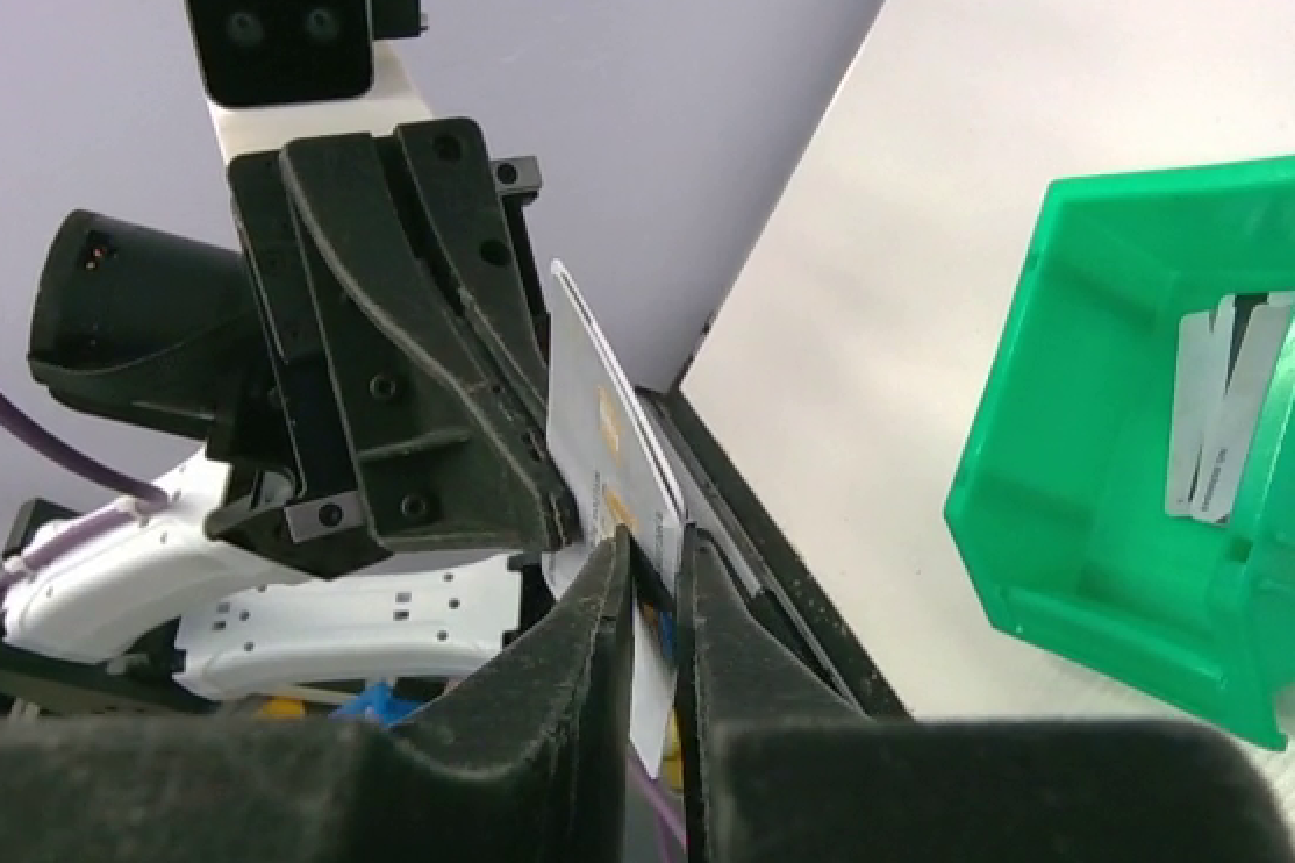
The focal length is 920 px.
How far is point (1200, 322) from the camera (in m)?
0.37
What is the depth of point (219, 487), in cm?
37.6
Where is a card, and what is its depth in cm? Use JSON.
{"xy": [610, 426], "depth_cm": 14.4}
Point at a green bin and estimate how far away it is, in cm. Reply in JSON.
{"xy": [1156, 436], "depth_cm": 37.8}
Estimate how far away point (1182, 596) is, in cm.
35.0
